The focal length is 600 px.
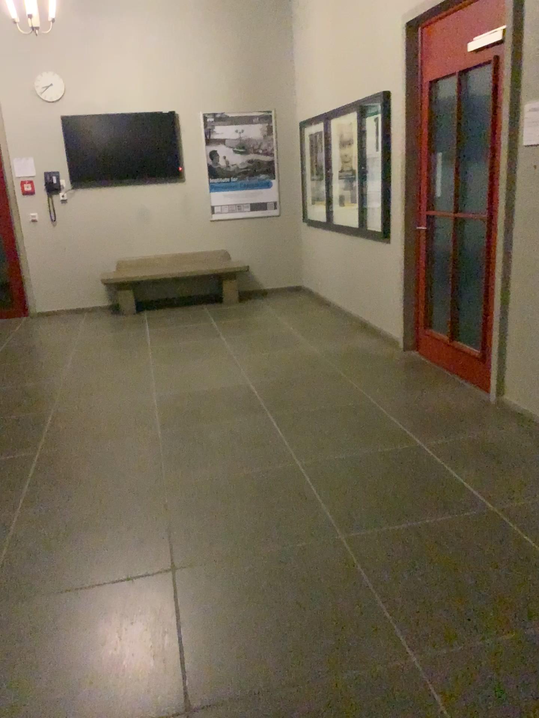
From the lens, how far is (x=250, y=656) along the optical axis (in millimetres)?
1872

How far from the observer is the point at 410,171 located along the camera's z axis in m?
4.48

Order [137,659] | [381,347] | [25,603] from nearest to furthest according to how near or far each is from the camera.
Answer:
[137,659]
[25,603]
[381,347]

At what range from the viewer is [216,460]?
3.20 meters

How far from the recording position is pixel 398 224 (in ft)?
15.5

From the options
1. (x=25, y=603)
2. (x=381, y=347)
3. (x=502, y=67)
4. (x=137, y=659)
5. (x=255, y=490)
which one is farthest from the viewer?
(x=381, y=347)

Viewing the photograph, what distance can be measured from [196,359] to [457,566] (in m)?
3.10

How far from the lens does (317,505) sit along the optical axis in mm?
2699

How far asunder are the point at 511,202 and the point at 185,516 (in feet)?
7.76

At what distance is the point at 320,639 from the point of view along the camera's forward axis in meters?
1.92

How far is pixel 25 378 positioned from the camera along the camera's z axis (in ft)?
15.7

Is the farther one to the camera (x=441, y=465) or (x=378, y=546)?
(x=441, y=465)

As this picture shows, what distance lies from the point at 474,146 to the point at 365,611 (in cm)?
285

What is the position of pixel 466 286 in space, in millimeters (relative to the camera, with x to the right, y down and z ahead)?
(1310, -431, 3969)

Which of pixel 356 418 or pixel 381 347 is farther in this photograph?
pixel 381 347

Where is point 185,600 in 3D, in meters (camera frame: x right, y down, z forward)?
(-0.30, 0.89, 2.15)

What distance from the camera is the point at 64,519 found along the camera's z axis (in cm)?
273

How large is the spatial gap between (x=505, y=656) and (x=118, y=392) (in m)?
3.16

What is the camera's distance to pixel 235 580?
2.23 metres

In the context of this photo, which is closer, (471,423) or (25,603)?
(25,603)

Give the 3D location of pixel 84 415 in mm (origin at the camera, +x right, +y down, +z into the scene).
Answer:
(-1212, 422, 3945)

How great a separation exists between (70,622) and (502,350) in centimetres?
270

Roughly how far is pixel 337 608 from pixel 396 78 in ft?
13.3
